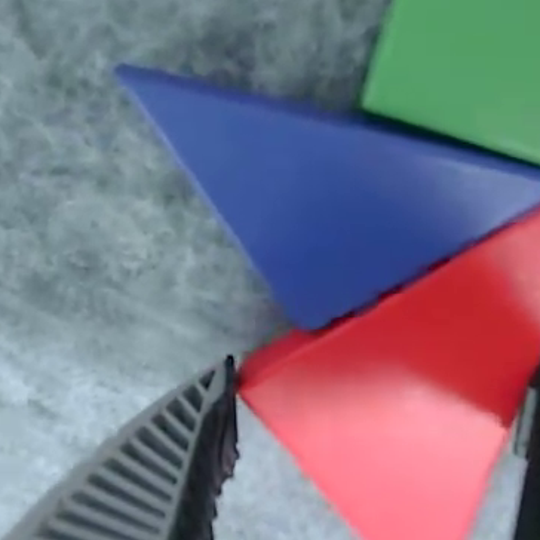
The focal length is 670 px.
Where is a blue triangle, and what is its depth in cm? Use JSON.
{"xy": [338, 212], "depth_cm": 10.0}
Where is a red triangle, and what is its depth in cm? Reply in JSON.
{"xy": [427, 429], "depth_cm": 11.7}
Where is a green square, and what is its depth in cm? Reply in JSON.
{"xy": [528, 40], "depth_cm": 9.0}
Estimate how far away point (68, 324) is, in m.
0.12
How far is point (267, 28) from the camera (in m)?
0.10
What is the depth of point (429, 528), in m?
0.13
